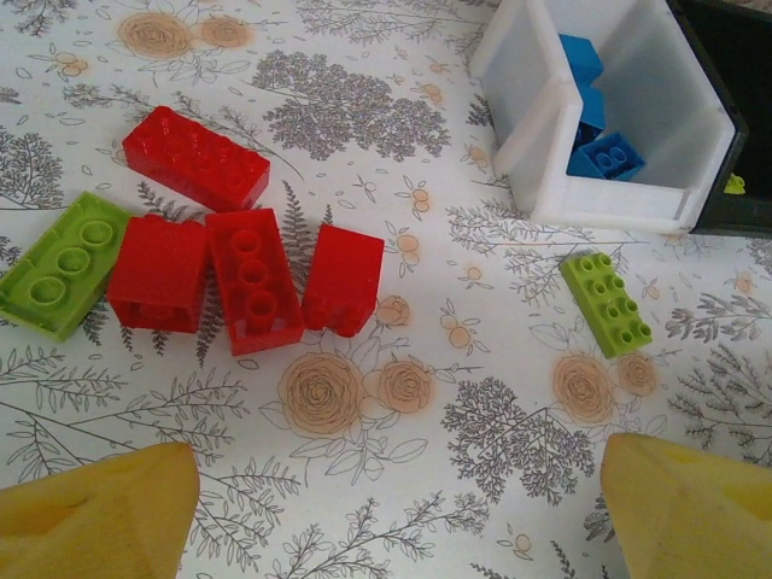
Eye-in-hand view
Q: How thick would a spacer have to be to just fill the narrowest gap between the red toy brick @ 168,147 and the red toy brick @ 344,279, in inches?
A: 1.6
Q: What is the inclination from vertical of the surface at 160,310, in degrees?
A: 4
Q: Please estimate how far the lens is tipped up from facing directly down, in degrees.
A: 31
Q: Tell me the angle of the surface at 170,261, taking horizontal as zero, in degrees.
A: 0
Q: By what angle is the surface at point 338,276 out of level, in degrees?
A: 1
